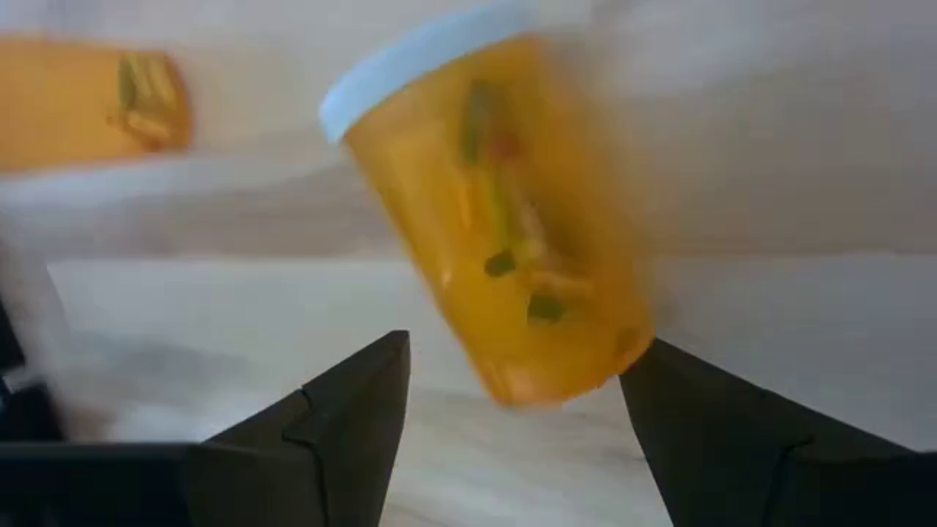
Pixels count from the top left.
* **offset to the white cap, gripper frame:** 1.2 cm to the left, then 6.9 cm up, then 2.7 cm forward.
